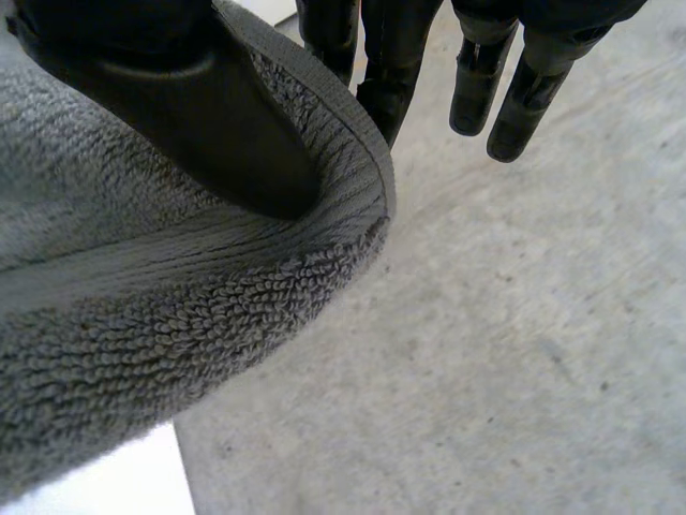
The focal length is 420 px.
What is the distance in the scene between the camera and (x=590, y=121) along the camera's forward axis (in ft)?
2.25

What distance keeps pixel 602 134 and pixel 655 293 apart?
0.874 ft

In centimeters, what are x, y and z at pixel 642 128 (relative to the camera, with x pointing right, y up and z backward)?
(47.8, 19.8, -65.9)

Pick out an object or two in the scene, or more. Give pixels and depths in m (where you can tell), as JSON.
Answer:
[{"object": "towel", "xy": [129, 322]}, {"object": "concrete wall", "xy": [483, 354], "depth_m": 0.600}, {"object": "desk", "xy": [95, 487], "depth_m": 0.489}]

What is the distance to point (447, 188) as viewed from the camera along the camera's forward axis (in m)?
0.71

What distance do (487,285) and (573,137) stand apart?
0.29 metres

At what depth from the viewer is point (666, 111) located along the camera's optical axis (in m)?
0.66

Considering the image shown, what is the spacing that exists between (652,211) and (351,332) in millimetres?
478

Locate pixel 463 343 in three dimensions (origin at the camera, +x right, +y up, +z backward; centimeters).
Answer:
(18.0, -13.1, -61.3)

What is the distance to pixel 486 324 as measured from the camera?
614 mm

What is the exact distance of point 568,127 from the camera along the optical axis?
0.69 metres

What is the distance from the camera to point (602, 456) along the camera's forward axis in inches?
20.47

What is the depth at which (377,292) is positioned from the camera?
676 millimetres

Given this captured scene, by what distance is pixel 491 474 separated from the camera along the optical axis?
0.54 meters

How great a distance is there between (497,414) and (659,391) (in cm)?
20.0

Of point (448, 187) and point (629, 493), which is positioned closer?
point (629, 493)
